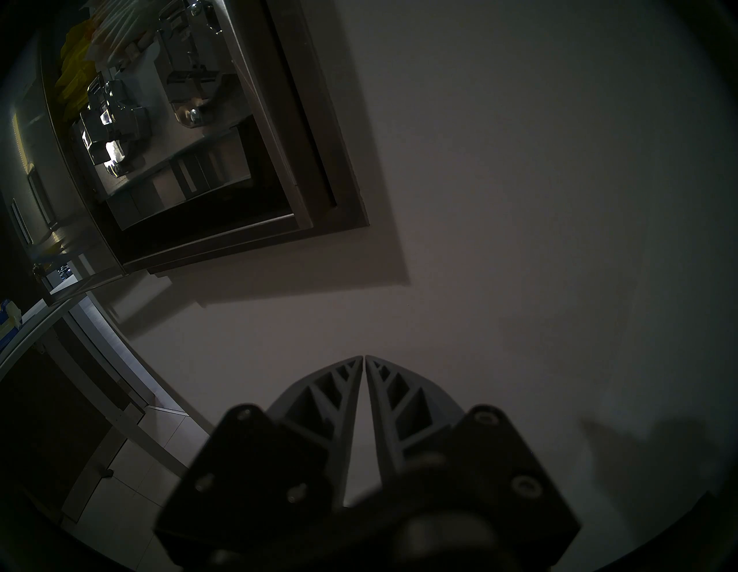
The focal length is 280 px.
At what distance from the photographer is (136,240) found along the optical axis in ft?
0.941

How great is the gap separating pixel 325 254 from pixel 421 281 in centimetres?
10.3

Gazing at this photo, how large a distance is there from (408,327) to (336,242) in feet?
0.412

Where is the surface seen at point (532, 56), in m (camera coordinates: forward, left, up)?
(0.159, -0.115, 0.156)

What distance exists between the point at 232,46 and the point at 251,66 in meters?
0.019

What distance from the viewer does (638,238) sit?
199mm

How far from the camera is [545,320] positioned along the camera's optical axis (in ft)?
0.870

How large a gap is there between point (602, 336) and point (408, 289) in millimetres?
209

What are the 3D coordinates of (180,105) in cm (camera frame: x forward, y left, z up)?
(18.0, 13.6, 13.1)

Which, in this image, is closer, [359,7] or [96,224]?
[359,7]

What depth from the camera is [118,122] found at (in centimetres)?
20.2

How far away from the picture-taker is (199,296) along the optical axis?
1.260ft

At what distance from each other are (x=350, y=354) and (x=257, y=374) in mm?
196

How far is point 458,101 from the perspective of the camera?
0.189m

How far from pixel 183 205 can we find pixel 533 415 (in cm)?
47.7

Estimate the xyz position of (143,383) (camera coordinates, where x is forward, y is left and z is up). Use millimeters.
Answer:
(1722, 1524, -689)

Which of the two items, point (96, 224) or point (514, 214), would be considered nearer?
point (514, 214)

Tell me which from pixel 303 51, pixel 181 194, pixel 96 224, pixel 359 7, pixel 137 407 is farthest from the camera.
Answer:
pixel 137 407

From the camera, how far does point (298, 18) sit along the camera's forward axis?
17.6cm

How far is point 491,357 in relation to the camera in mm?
308

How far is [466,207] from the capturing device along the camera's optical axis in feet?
0.753

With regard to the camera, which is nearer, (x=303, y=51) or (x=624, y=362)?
(x=303, y=51)

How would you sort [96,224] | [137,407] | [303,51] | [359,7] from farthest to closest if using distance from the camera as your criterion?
[137,407] → [96,224] → [303,51] → [359,7]
